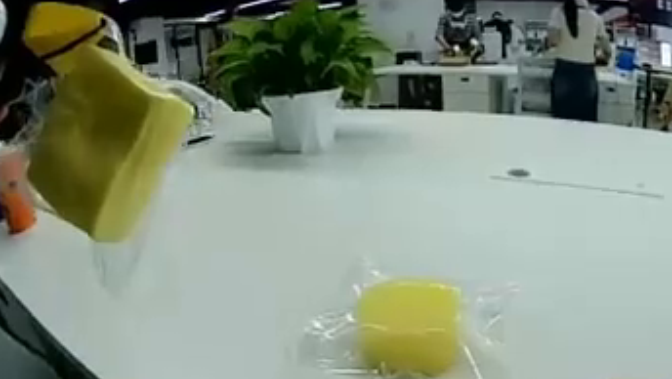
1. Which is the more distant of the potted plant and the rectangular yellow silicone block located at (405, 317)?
the potted plant
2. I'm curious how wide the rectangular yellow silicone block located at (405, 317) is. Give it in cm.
6.8 cm
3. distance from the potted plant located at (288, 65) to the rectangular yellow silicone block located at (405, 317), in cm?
64.0 cm
